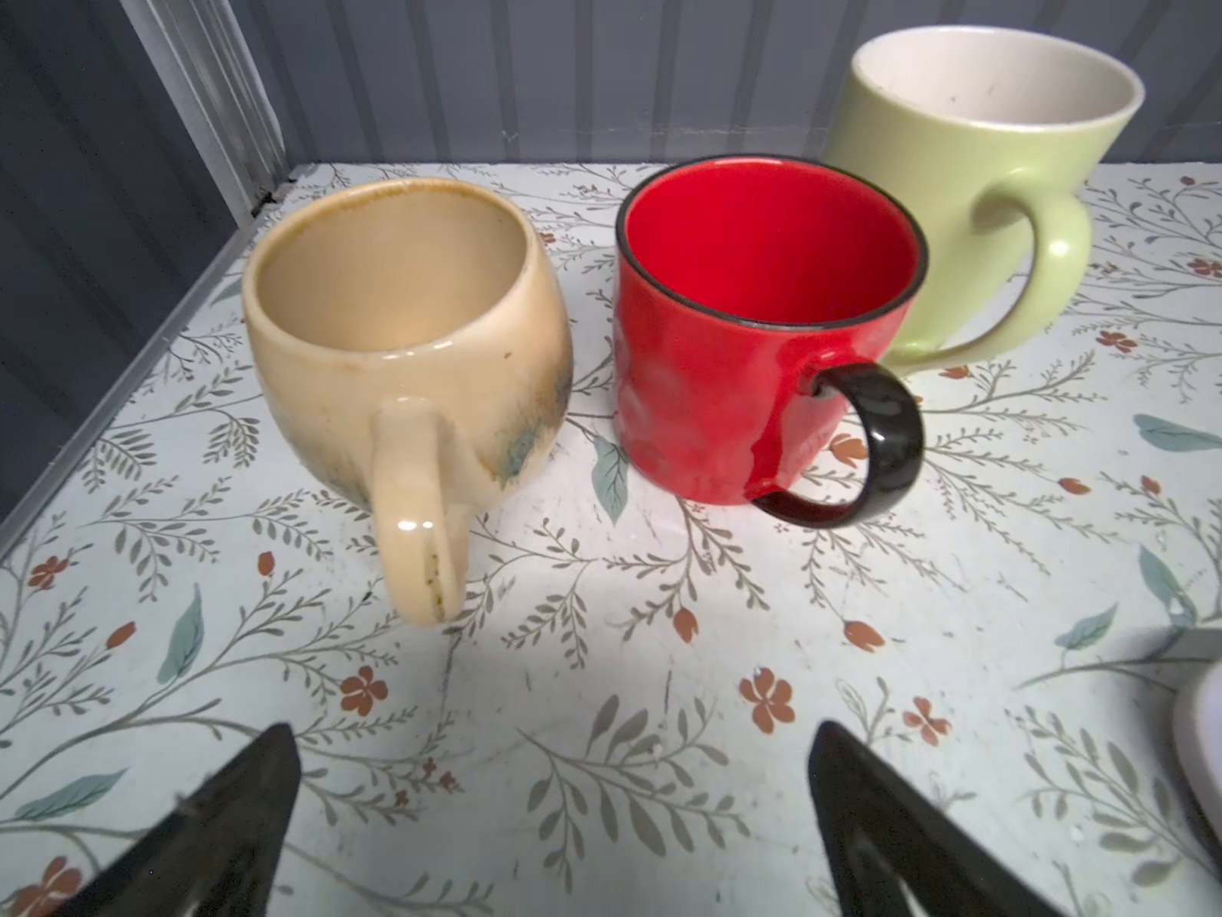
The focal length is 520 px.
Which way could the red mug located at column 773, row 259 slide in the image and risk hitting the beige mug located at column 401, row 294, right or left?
left
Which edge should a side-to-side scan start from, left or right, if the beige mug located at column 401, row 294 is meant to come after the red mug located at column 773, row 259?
right
